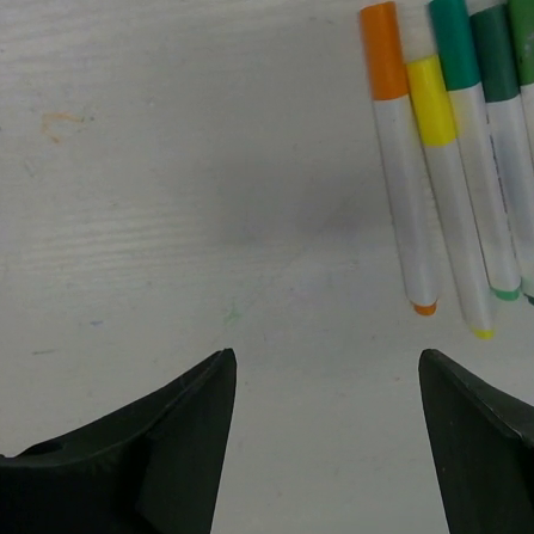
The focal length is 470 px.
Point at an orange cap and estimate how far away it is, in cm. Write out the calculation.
Location: (381, 38)
Edge pixels: (365, 54), (401, 48)
Apparent size = √((401 − 365)² + (54 − 48)²) = 36 px
Real size ≈ 1.2 cm
Depth = focal length × real size ÷ apparent size = 470 × 1.2 ÷ 36 = 15.7 cm
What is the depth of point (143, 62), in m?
0.167
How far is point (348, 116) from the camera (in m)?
0.178
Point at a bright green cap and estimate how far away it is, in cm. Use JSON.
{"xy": [527, 40], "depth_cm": 16.0}
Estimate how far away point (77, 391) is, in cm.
23.2
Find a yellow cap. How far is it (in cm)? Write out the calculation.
Location: (431, 102)
Edge pixels: (420, 59), (441, 145)
Apparent size = √((441 − 420)² + (145 − 59)²) = 89 px
Real size ≈ 3.1 cm
Depth = focal length × real size ÷ apparent size = 470 × 3.1 ÷ 89 = 16.4 cm
